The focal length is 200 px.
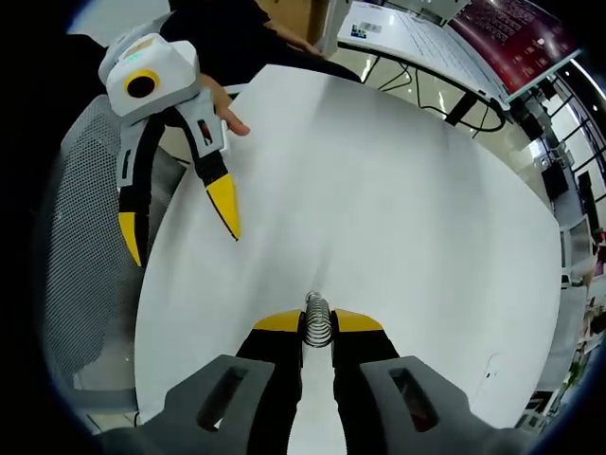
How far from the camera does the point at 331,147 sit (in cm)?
25.5

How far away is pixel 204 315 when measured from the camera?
0.593 feet

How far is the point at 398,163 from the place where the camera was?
0.854 ft

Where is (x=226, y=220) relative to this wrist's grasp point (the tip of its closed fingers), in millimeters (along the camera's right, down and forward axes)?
(-66, -65, 15)

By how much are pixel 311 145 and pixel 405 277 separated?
0.673 feet

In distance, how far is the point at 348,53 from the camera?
1.499 metres

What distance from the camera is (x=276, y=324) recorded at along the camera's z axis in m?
0.087

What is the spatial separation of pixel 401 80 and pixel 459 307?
6.462ft

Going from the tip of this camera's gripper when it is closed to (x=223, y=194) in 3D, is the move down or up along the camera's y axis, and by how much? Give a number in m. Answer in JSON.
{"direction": "up", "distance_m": 0.084}

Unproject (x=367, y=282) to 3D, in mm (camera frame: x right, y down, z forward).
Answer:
(63, 63, 209)

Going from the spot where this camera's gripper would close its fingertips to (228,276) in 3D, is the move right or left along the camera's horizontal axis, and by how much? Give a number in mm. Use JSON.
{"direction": "left", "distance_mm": 92}

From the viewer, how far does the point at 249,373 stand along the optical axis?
4.9 cm

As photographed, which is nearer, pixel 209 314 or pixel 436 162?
pixel 209 314

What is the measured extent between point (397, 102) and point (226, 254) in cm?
38.2

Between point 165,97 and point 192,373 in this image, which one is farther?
point 192,373

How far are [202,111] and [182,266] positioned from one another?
0.544ft

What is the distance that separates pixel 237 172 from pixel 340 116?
0.581ft

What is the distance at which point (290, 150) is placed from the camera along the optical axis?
0.814 ft

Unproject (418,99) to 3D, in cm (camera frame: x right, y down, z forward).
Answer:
(91.8, -106.8, 128.0)

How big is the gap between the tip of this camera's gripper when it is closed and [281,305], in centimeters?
7.9

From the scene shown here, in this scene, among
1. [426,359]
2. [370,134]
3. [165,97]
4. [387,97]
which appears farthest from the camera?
[387,97]

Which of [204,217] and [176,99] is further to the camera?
[204,217]

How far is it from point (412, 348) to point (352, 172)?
0.772 ft

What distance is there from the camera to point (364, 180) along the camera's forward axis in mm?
245

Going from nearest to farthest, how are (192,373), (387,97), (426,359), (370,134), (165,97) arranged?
(165,97) → (192,373) → (426,359) → (370,134) → (387,97)

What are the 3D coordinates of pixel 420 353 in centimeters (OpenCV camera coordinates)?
(13.8, 16.1, 18.7)

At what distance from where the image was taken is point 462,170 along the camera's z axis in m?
0.278
